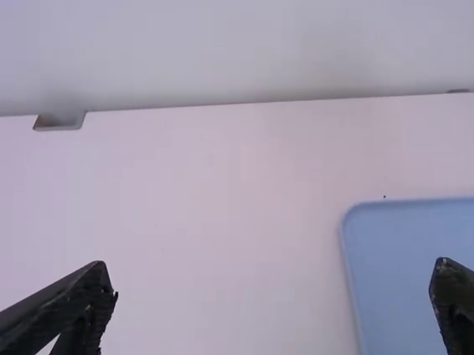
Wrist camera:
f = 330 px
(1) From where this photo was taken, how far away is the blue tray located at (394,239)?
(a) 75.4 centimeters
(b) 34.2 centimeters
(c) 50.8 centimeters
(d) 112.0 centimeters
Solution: (b) 34.2 centimeters
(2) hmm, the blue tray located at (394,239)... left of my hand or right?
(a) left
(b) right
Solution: (b) right
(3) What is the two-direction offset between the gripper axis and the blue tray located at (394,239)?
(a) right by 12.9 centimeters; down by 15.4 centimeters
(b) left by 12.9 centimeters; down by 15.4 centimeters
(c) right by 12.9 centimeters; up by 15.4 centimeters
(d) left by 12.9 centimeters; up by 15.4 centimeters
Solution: (a) right by 12.9 centimeters; down by 15.4 centimeters
